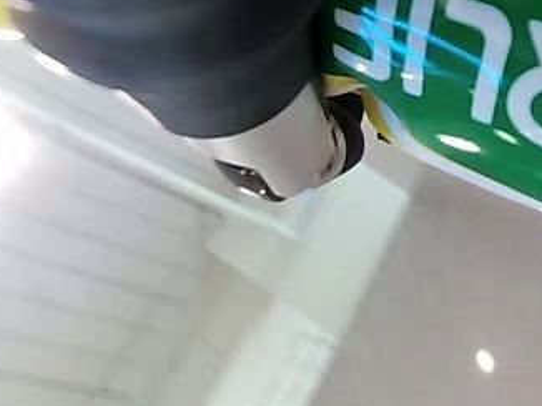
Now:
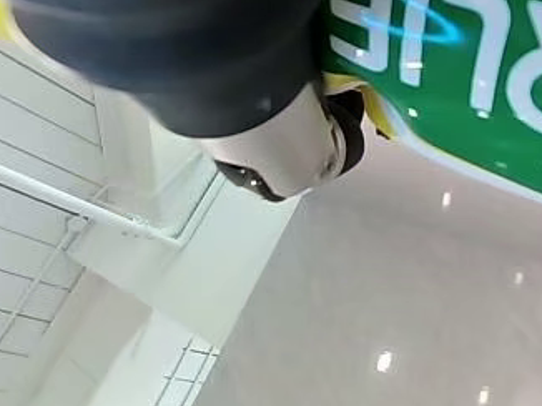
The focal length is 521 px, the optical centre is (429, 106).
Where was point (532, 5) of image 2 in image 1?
moved
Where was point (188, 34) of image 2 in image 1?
on the gripper
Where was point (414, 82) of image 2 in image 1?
moved
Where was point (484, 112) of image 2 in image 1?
moved
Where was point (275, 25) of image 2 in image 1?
on the gripper
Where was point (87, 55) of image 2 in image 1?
on the gripper
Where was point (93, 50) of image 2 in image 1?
on the gripper
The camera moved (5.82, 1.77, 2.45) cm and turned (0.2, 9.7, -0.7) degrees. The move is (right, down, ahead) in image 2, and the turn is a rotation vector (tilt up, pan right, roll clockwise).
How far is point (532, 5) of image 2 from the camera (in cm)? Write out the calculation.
Same point in image 1: it moved, so can't triangulate
Estimated depth ≈ 8.1 cm
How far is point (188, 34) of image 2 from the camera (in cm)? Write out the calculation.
Same point in image 1: it moves with the camera, so can't triangulate
Estimated depth ≈ 6.6 cm
